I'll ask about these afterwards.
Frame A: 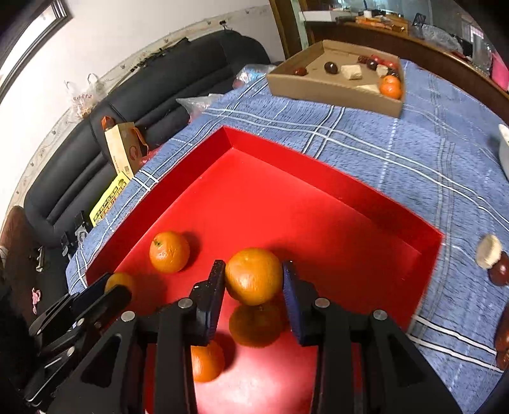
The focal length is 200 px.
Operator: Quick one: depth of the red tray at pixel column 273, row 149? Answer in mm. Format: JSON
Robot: {"estimate_mm": 166}
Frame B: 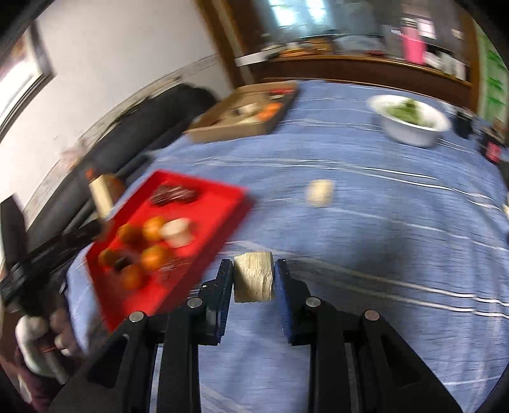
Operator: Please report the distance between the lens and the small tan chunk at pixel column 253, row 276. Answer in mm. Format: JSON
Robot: {"estimate_mm": 108}
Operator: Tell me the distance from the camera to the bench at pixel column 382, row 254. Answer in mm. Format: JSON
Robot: {"estimate_mm": 152}
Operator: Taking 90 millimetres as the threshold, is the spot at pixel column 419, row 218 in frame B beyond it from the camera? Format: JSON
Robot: {"estimate": true}
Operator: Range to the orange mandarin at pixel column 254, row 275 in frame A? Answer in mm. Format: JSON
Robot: {"estimate_mm": 99}
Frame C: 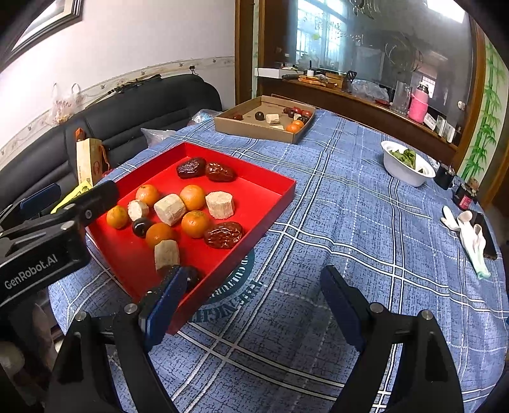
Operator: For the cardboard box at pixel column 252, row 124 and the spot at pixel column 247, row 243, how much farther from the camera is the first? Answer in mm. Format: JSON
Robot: {"estimate_mm": 196}
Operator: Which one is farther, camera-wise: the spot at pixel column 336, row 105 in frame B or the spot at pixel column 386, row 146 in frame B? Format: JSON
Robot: {"estimate": "spot at pixel column 336, row 105 in frame B"}
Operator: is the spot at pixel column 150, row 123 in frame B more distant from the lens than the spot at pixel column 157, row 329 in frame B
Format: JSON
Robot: {"estimate": true}
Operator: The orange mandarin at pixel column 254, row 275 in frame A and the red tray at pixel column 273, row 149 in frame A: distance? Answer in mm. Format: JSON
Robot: {"estimate_mm": 113}
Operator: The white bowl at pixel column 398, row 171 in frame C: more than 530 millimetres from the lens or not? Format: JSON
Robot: {"estimate": false}
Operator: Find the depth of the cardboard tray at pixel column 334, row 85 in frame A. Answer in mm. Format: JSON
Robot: {"estimate_mm": 194}
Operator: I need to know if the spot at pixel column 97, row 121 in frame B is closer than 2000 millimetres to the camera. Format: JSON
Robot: {"estimate": true}
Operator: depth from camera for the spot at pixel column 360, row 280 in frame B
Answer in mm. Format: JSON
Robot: {"estimate_mm": 145}
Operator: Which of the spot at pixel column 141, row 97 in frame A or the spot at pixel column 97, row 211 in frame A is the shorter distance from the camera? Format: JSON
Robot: {"estimate": "spot at pixel column 97, row 211 in frame A"}
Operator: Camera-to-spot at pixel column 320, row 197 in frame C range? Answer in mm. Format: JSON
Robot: {"estimate_mm": 281}
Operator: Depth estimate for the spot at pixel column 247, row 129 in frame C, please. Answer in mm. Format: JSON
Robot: {"estimate_mm": 403}
